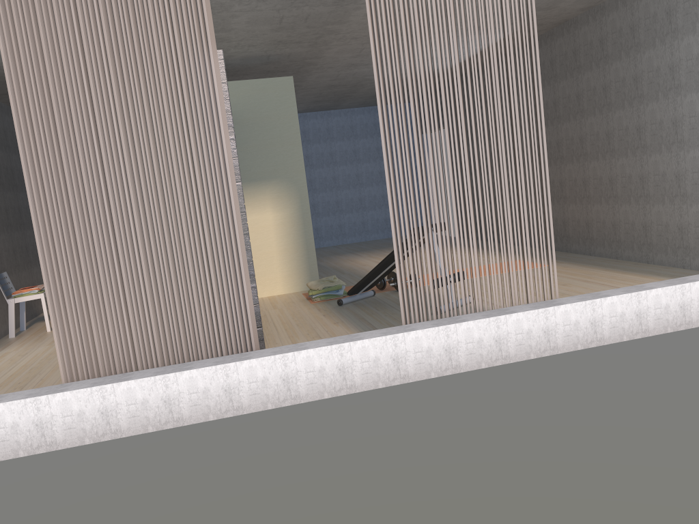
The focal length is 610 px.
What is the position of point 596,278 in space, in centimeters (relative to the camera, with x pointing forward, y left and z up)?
(586, -239, -16)

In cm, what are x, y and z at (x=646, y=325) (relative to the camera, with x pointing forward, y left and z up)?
(398, -196, -42)

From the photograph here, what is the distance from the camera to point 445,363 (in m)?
3.71

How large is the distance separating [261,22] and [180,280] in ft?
10.2

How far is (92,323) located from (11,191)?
514cm

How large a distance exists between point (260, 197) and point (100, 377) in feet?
12.8

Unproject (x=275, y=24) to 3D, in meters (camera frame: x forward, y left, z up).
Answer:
(5.74, 0.70, 2.25)

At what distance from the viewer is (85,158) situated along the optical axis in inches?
132

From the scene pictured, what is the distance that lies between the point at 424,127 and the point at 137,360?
2.21 meters

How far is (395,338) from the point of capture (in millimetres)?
3623

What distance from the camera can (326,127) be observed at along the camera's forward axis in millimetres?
12406

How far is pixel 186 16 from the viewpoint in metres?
3.40

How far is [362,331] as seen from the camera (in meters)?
4.90

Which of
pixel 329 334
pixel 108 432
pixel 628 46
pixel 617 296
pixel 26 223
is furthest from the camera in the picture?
pixel 26 223

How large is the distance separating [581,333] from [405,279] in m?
1.19

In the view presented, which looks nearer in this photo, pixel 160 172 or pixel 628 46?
pixel 160 172

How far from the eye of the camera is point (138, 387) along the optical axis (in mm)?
3333

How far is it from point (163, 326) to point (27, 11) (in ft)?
6.11

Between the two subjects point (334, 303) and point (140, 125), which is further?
point (334, 303)

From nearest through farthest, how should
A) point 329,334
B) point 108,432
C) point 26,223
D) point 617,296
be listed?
1. point 108,432
2. point 617,296
3. point 329,334
4. point 26,223

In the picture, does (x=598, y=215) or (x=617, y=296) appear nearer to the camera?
(x=617, y=296)

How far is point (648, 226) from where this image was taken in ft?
20.4

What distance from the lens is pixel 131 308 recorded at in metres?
3.49
